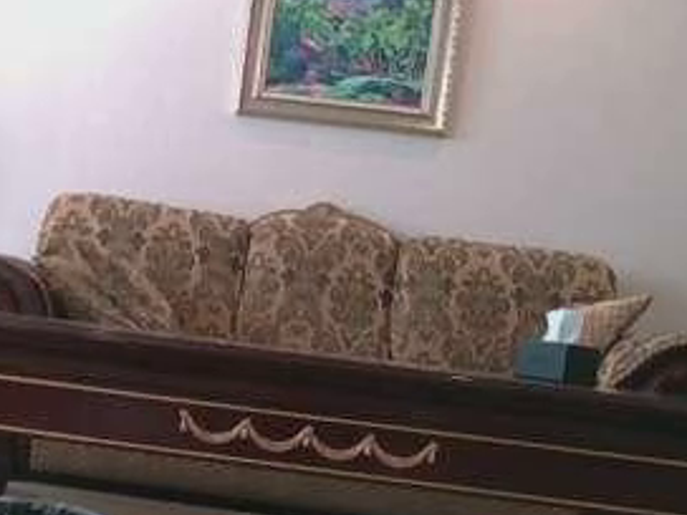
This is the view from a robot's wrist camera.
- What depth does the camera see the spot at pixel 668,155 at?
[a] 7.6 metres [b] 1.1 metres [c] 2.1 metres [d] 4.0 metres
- d
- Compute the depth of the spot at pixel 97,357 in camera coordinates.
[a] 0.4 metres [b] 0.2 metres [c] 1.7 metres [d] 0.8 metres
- c
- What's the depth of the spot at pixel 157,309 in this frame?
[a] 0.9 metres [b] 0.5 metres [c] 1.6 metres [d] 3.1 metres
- d
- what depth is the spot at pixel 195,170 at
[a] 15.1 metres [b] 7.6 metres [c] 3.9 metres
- c
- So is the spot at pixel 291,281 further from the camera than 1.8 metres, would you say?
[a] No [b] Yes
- b
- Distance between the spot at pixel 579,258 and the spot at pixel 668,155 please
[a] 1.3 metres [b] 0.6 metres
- b
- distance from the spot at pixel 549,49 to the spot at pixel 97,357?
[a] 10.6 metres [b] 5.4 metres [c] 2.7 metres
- c
